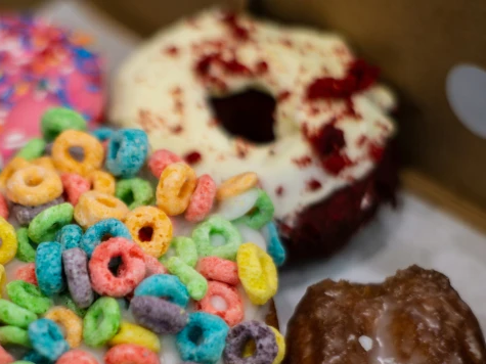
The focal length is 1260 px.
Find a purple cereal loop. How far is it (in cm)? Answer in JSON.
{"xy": [159, 314], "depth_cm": 27.9}
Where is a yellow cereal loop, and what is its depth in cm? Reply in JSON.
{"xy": [257, 273], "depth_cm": 29.3}
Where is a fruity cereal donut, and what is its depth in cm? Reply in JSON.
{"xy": [98, 330], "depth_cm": 28.2}
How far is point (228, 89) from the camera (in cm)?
37.0
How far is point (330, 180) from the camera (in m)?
0.340
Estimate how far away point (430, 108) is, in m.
0.367
